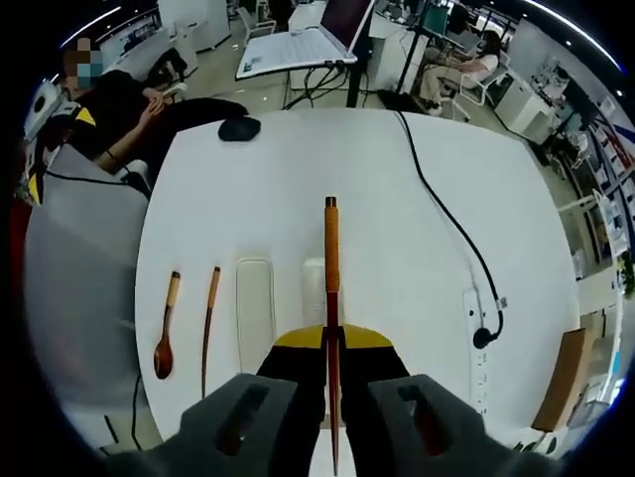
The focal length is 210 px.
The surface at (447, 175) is 0.0 centimetres above the table.
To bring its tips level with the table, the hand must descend 15.1 centimetres.
